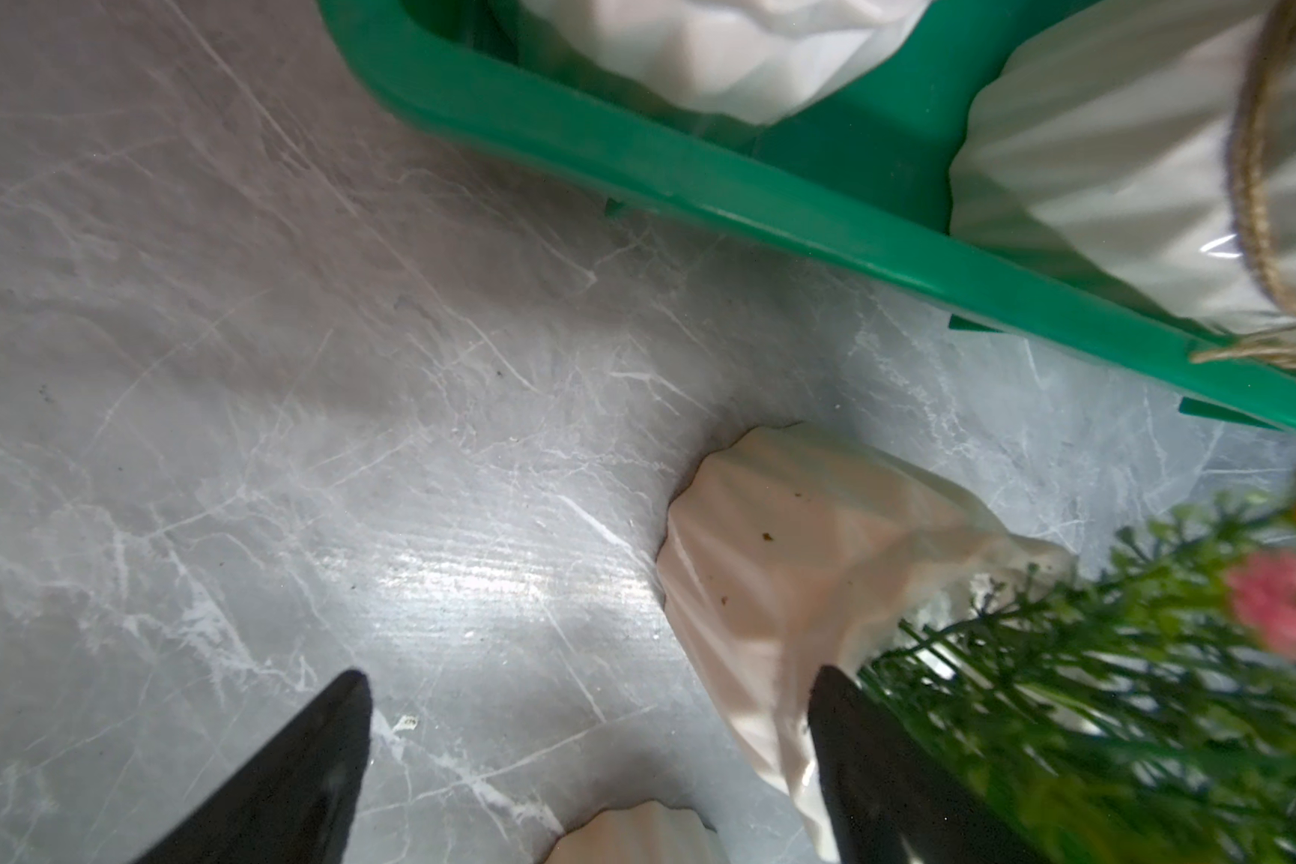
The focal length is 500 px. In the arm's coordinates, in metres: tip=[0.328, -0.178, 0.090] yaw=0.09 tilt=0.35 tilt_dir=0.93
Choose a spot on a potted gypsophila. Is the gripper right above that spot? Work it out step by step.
Potted gypsophila: pixel (1046, 679)
Going straight down, the gripper lands at: (540, 524)
Offset right in the picture ≈ 0.073 m
Offset up in the picture ≈ 0.008 m (measured parallel to the ground, though from here the point appears below the landing spot)
Picture right, in the arm's axes = (cos(yaw), sin(yaw)) = (cos(0.09), sin(0.09)) = (0.996, 0.090)
Picture up, in the arm's axes = (-sin(yaw), cos(yaw)) = (-0.090, 0.996)
Move = offset right · picture right + offset up · picture up = 0.073 · (0.996, 0.090) + 0.008 · (-0.090, 0.996) = (0.072, 0.015) m
Goal = tip + move = (0.328, -0.178) + (0.072, 0.015) = (0.400, -0.163) m
Distance to move = √(0.072² + 0.015²) = 0.074 m
Lined up (within 0.02 m)? 0.074 ≥ 0.02, so no
